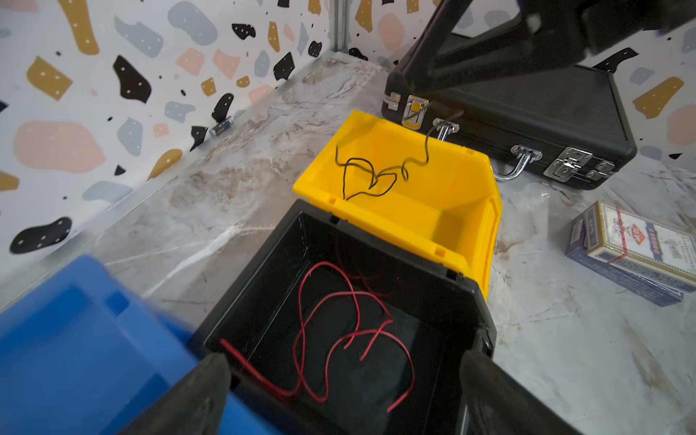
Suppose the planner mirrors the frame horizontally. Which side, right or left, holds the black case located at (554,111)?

Left

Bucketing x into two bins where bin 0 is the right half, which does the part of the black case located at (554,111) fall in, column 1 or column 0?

Column 0

